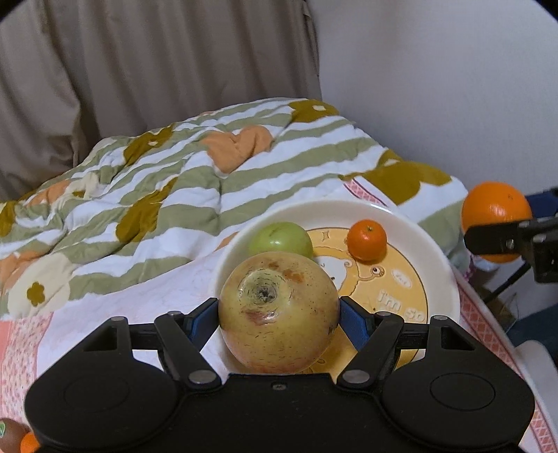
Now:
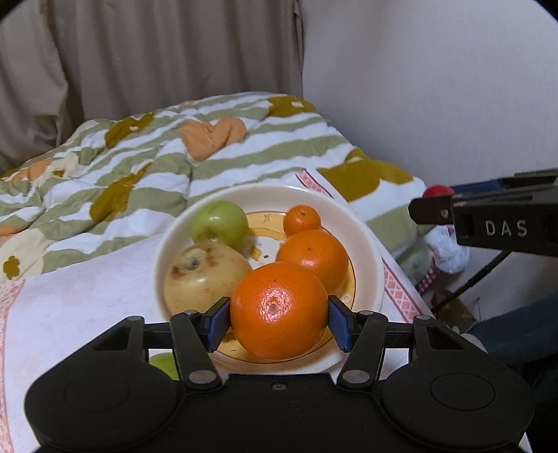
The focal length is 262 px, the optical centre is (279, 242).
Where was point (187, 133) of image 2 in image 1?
[211, 145]
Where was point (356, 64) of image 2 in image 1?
[375, 62]
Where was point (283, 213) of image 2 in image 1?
[345, 229]
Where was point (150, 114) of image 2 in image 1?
[168, 128]
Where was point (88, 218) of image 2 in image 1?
[114, 239]
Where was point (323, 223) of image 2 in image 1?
[388, 238]
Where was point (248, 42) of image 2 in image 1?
[260, 48]
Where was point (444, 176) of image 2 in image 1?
[476, 173]
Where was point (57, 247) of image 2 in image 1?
[83, 271]
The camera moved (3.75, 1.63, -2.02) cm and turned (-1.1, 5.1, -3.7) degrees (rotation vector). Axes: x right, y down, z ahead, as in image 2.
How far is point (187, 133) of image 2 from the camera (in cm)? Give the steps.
Match in image 1: (211, 145)
Lens distortion: too large to triangulate
Depth by eye ≈ 69.9 cm
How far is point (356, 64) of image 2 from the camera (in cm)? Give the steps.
Match in image 1: (375, 62)
Lens distortion: too large to triangulate
Depth by eye ≈ 75.0 cm
